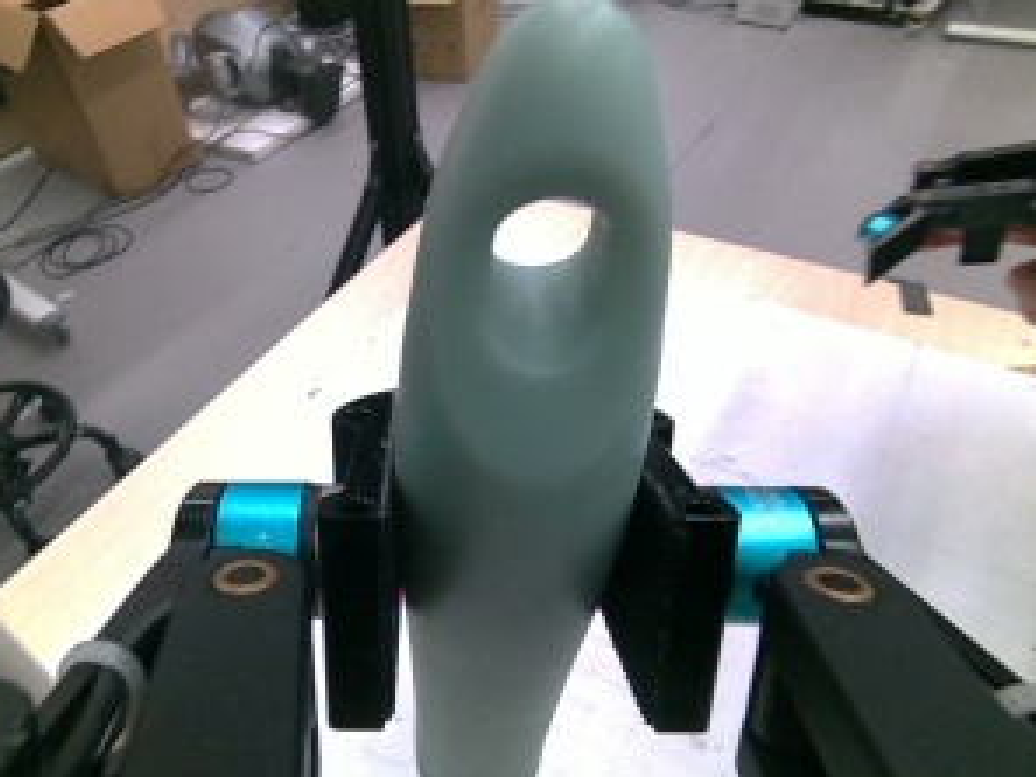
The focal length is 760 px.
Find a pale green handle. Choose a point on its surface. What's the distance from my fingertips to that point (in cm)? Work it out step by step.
Where the fingertips would meet: at (489, 462), depth ≈ 11.2 cm
Pale green handle: at (530, 341), depth ≈ 7.9 cm
Forward = object depth - fingertip depth = 7.9 - 11.2 = -3.3 cm
Right of the fingertips ≈ 0.1 cm
Down from the fingertips ≈ -1.5 cm
Total distance = √(forward² + right² + down²) = √((-3.3)² + 0.1² + (-1.5)²) = 3.6 cm
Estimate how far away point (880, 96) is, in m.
2.287
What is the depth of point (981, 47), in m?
2.490
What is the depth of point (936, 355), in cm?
57.2
